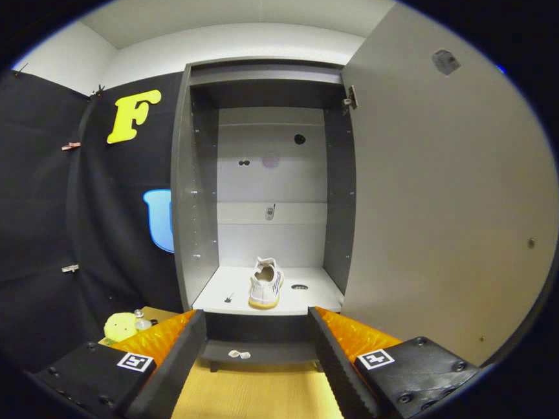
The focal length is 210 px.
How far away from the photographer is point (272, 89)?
1.460 ft

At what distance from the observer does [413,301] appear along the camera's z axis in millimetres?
206

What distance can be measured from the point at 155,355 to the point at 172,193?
353 mm

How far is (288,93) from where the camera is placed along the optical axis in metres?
0.476

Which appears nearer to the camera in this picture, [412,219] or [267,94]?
[412,219]

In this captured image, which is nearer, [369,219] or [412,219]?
[412,219]

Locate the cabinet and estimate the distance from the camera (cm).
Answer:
[193, 194], 45.2 cm

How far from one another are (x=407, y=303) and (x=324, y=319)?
0.177 m

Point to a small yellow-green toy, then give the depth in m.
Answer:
(121,327), 0.470 m

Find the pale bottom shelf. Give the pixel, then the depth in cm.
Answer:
[233,291], 47.7 cm

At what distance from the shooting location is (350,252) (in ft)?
1.478

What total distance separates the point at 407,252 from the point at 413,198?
0.262ft

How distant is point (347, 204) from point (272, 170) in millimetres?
282

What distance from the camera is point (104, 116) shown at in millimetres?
703

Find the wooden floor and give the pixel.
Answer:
[253, 401]

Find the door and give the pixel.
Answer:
(440,201)

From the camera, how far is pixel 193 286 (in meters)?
0.419

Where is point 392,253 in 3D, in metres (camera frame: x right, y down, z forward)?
(0.168, 0.071, 0.275)

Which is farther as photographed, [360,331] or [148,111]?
[148,111]

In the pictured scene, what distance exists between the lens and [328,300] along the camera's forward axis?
1.418 feet

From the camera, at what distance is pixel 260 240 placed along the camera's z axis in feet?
2.175

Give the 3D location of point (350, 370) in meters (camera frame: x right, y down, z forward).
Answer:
(0.035, 0.081, 0.064)
